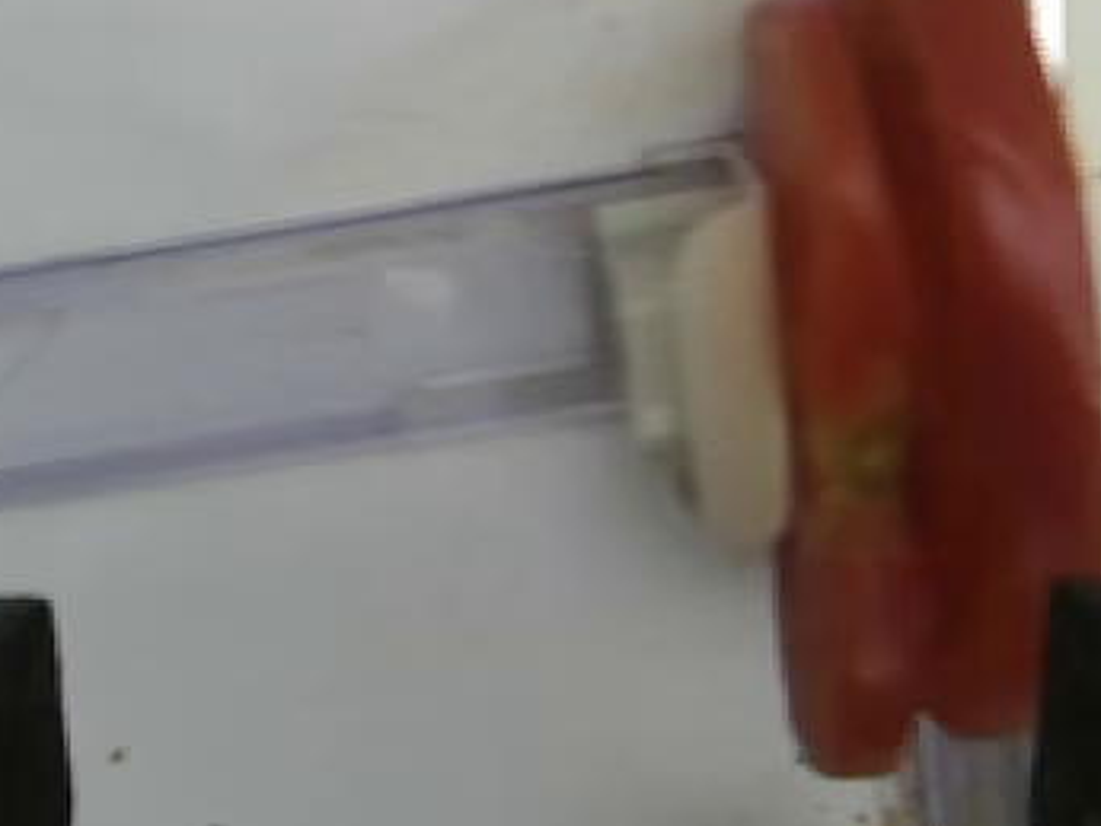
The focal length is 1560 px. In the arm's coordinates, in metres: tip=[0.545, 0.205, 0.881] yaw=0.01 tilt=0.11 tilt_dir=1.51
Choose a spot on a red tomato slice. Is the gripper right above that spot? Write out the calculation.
Red tomato slice: at (1010, 464)
Spot straight below the gripper: (537, 346)
Error right in the image: about 0.048 m
Error up in the image: about 0.004 m
Image right, in the arm's axes = (cos(yaw), sin(yaw)) = (cos(0.01), sin(0.01)) = (1.000, 0.010)
Image up, in the arm's axes = (-sin(yaw), cos(yaw)) = (-0.010, 1.000)
Move = error right * image right + error up * image up = 0.048 * (1.000, 0.010) + 0.004 * (-0.010, 1.000) = (0.048, 0.004) m
Target = tip + move = (0.545, 0.205) + (0.048, 0.004) = (0.593, 0.209) m
Length of the move = sqrt(0.048^2 + 0.004^2) = 0.048 m
Lined up (within 0.02 m)? 0.048 >= 0.02, so no
